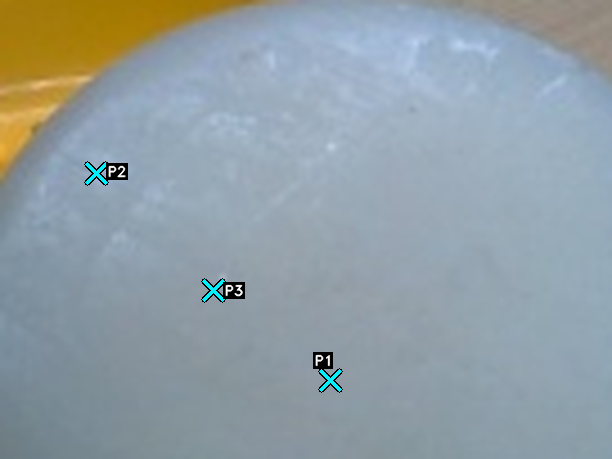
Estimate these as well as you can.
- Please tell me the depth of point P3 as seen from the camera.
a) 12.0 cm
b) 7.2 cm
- b
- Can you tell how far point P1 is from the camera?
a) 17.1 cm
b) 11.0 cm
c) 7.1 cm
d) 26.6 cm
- c
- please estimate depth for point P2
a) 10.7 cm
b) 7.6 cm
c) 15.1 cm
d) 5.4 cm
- b
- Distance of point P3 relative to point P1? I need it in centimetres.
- 1.1 cm
